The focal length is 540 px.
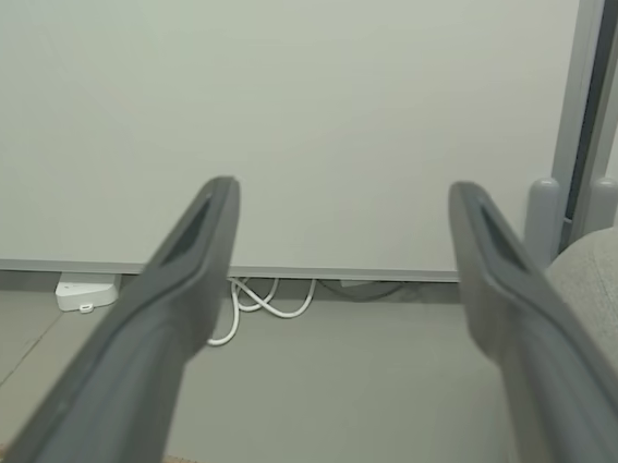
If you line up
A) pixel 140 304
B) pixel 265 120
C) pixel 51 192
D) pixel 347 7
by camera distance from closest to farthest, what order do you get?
pixel 140 304
pixel 347 7
pixel 265 120
pixel 51 192

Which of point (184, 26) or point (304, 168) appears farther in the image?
point (304, 168)

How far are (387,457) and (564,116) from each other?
479mm

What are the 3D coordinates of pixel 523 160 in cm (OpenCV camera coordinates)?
(29.1, -9.6, 70.0)

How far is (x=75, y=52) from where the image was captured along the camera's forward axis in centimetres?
69.9

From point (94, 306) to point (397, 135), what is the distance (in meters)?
0.58

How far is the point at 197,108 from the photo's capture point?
2.363 feet

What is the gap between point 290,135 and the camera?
2.377 ft

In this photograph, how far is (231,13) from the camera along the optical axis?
644 mm

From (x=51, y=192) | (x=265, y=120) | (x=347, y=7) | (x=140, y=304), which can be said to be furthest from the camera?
(x=51, y=192)

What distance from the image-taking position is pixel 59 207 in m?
0.84

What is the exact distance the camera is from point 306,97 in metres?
0.69

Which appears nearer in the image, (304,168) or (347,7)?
(347,7)

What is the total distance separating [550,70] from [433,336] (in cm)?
42.1

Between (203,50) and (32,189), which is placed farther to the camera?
(32,189)

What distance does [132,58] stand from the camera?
69.2cm

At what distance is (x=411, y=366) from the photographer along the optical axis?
77.1 cm

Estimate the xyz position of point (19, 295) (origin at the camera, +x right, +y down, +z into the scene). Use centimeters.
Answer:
(-49.4, 10.7, 95.9)

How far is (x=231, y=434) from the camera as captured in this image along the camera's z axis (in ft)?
2.31

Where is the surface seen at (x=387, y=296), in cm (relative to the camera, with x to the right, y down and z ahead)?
(13.0, 10.7, 89.5)

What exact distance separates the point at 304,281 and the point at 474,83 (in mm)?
455

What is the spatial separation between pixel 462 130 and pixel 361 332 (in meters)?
0.34

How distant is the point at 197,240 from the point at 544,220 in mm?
737
